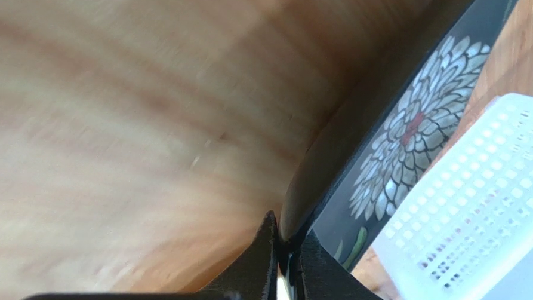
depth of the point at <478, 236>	11.5 inches
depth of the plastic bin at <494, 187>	12.0 inches
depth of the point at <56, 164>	5.2 inches
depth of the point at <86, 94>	4.9 inches
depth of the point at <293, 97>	7.2 inches
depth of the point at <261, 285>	3.2 inches
